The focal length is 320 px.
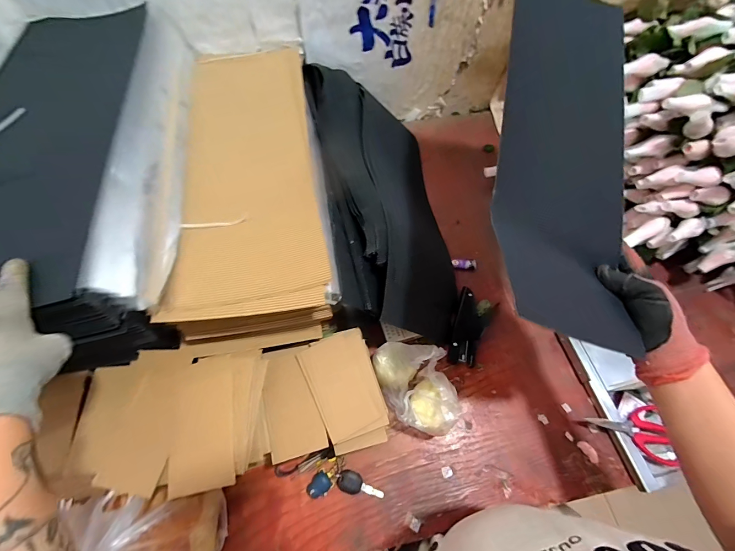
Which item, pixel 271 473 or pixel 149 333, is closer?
pixel 149 333

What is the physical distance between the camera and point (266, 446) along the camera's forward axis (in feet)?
1.481

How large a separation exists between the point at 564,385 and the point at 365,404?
1.246 ft

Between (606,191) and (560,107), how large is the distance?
0.152m

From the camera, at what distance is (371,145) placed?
64.3cm

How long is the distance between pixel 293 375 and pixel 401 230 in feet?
0.973

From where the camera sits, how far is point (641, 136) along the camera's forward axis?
0.607 metres

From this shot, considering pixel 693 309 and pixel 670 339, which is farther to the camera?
pixel 693 309

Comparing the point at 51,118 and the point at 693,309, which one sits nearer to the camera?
the point at 51,118

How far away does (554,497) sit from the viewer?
0.506 m

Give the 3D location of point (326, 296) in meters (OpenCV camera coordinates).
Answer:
(-0.055, 0.028, 0.426)

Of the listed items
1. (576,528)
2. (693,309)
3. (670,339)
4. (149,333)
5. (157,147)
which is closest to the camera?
(576,528)

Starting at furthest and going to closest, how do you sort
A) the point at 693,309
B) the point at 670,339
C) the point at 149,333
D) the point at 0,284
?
1. the point at 693,309
2. the point at 149,333
3. the point at 670,339
4. the point at 0,284

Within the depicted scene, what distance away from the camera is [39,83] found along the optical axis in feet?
1.691

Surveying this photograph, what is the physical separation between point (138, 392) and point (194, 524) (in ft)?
0.637

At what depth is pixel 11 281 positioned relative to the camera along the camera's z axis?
32.1cm

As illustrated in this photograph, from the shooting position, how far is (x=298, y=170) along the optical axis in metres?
0.521

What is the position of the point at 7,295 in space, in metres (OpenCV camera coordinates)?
(-0.355, 0.020, 0.315)

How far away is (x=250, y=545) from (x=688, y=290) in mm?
957

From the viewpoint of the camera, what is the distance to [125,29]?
605 millimetres

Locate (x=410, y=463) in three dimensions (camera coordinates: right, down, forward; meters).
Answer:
(0.071, 0.309, 0.524)

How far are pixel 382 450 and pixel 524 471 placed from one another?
234 millimetres

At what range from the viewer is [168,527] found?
41.3cm
